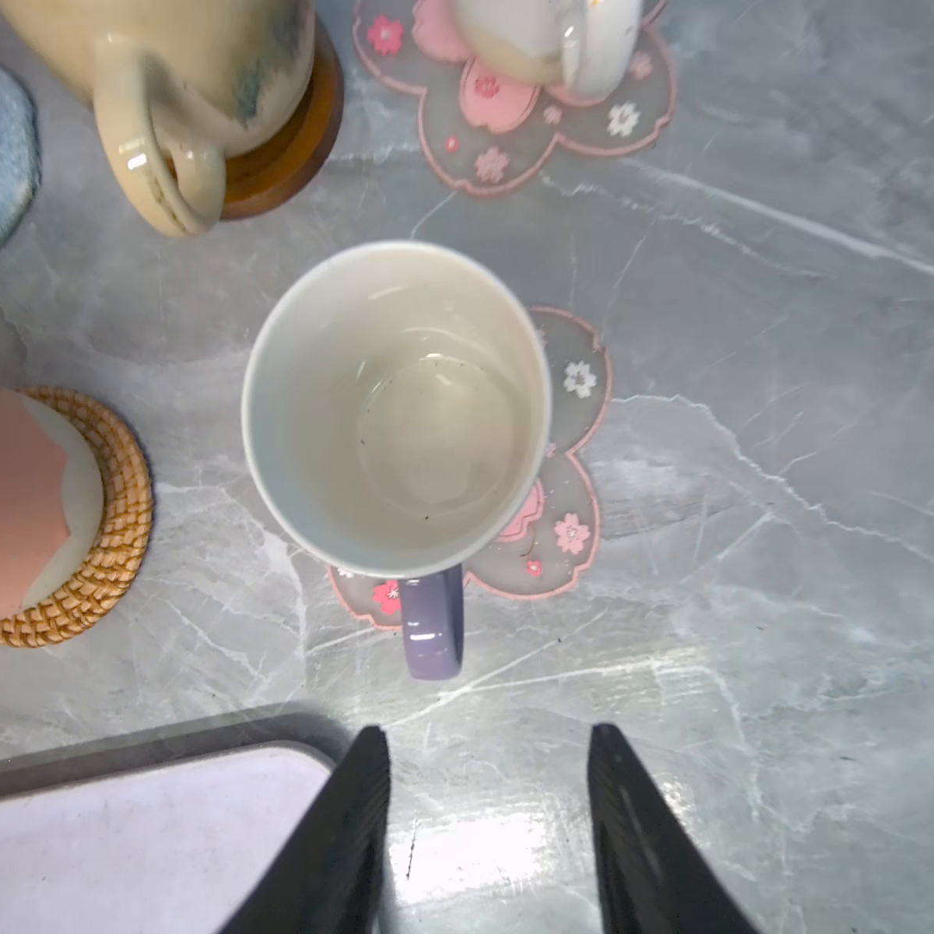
What lateral offset separates the woven rattan round from the gripper's fingertips? (Unit: centimeters) Round it. Return JSON. Positive means right.
Answer:
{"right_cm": -17}
Quick check: the pale-blue spiral coaster near (8, 161) or the dark wooden disc, which is closer to the claw? Return JSON.
Answer:
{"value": "dark wooden disc"}
How far forward must the end effector still travel before its fingertips come level with the pink-flower coaster near (510, 153)? (Unit: centimeters) Round it. Return JSON.
Answer:
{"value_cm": 21}
